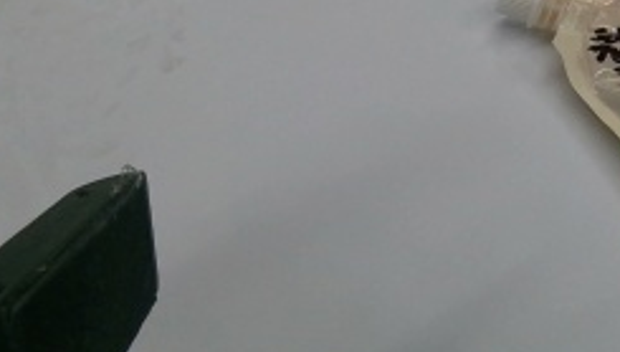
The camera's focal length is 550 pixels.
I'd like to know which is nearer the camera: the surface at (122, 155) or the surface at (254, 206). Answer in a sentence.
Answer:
That would be the surface at (254, 206).
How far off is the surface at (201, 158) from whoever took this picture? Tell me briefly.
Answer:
Maybe 224 mm.
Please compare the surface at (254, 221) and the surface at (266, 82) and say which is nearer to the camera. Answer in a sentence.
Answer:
The surface at (254, 221) is in front.
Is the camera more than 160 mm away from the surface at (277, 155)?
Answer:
yes
